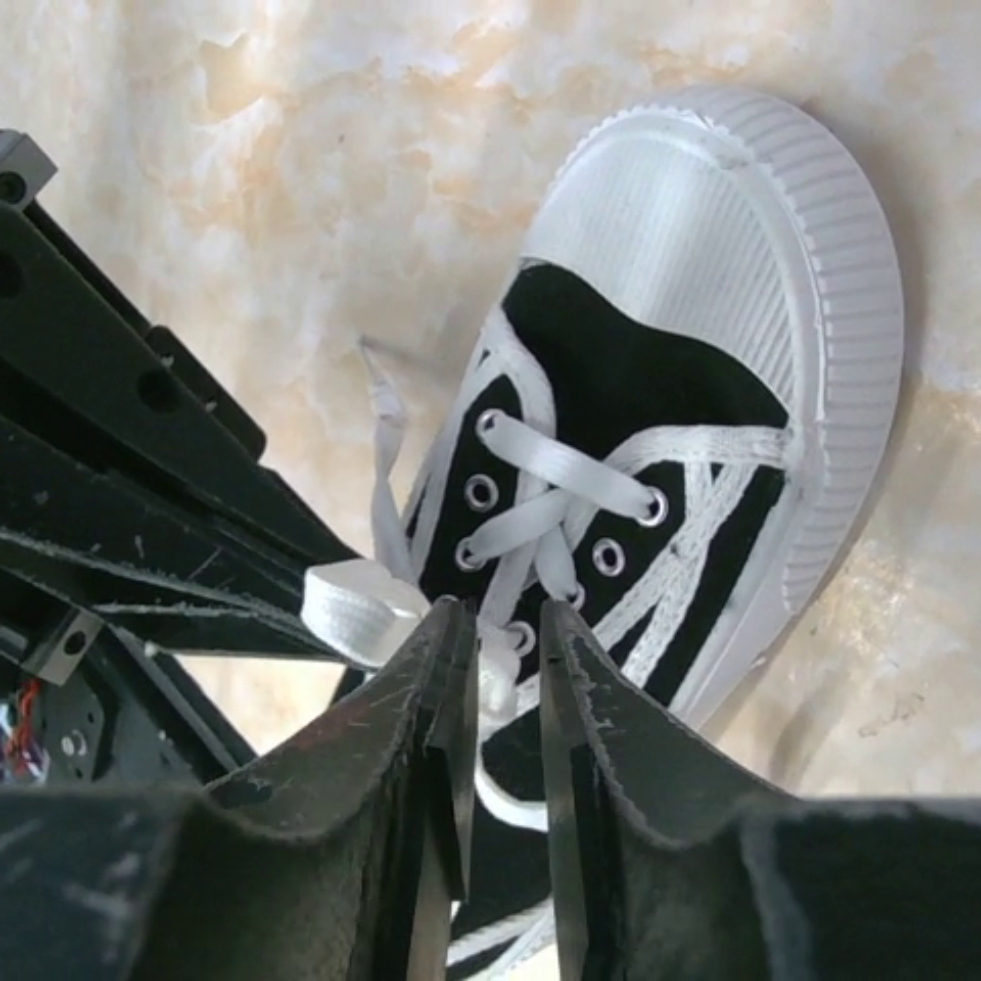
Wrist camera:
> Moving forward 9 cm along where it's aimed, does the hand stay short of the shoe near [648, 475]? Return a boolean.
False
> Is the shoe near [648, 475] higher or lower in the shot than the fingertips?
Higher
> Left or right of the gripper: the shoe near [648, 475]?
Right
